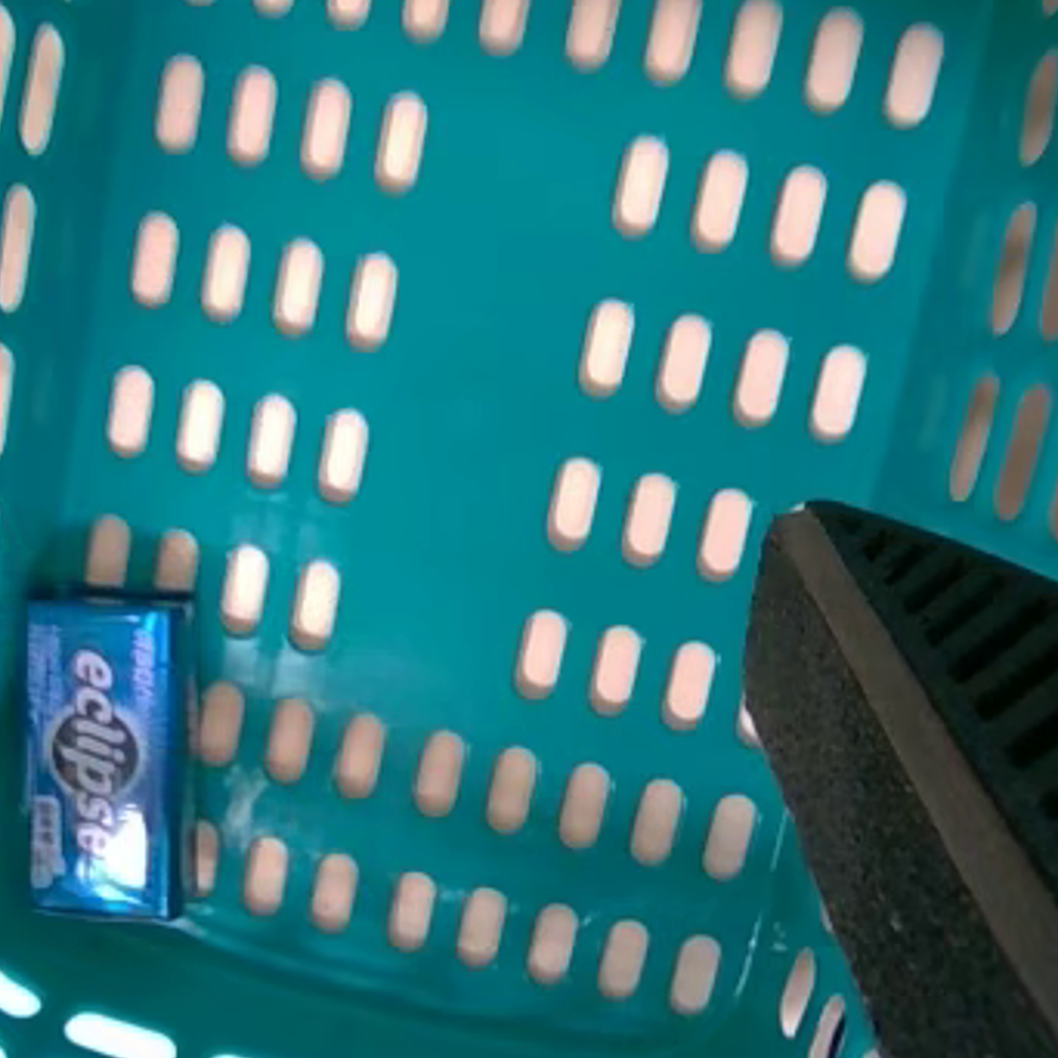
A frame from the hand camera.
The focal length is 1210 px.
Width of the blue box at <106, 759> please. (in cm) Answer: About 3.7 cm
how long is the thing, the blue box at <106, 759>
(in cm) Answer: About 7.8 cm
What is the depth value of the blue box at <106, 759>? (in cm) Answer: About 28.4 cm
